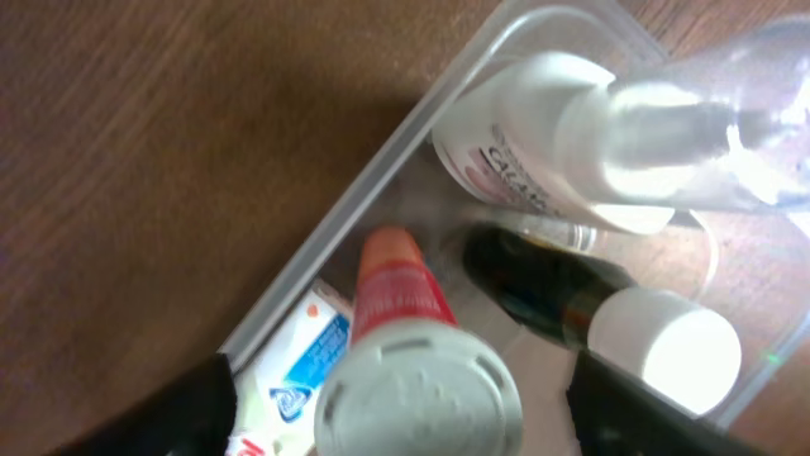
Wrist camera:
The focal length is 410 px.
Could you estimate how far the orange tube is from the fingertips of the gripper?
~22 millimetres
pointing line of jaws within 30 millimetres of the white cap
no
